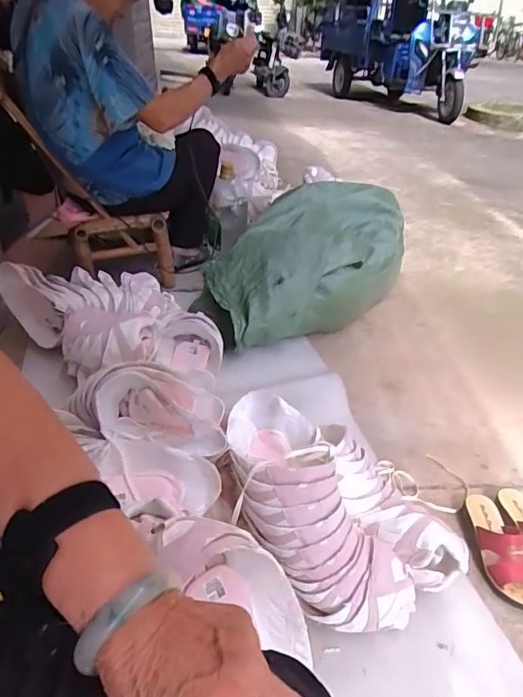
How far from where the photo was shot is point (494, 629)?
2.426 ft

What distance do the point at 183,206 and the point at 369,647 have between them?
134.4cm

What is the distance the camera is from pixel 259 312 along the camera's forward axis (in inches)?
50.25

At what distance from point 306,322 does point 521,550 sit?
0.766 meters

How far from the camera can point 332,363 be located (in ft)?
4.526

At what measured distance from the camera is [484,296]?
1.774 metres

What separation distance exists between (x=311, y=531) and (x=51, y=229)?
5.833 feet

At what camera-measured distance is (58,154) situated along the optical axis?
4.117 ft

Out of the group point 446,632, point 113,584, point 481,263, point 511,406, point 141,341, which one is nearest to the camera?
point 113,584

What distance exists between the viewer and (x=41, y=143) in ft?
4.095

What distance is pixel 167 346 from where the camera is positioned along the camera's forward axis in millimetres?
1201

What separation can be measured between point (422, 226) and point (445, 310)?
0.957 meters

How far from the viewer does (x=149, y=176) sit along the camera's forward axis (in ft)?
4.704

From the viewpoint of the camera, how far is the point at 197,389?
2.654 ft

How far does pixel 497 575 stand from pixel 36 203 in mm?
1958

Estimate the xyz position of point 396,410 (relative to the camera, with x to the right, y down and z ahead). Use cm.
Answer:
(35.4, 16.3, 122.3)

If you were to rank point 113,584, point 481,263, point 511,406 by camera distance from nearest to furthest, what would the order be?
point 113,584 → point 511,406 → point 481,263

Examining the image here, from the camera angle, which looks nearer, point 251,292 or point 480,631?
point 480,631

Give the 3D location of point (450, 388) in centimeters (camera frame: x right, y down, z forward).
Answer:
(49.6, 10.7, 122.5)

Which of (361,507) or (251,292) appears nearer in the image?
(361,507)

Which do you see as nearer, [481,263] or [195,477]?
[195,477]

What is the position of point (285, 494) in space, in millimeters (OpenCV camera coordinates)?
(35, 212, 671)

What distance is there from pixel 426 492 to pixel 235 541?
23.70 inches
